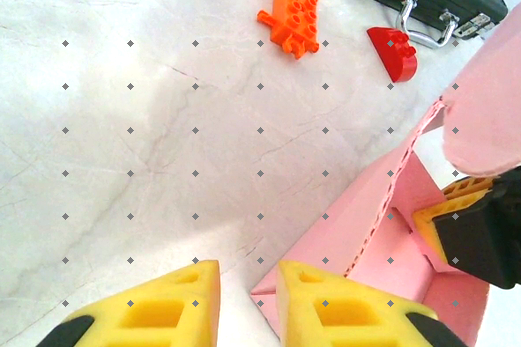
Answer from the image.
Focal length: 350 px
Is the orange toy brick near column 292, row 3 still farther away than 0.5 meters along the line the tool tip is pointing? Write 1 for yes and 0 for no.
0
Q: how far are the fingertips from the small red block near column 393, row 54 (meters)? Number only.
0.324
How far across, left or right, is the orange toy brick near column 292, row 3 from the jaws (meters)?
0.036 right
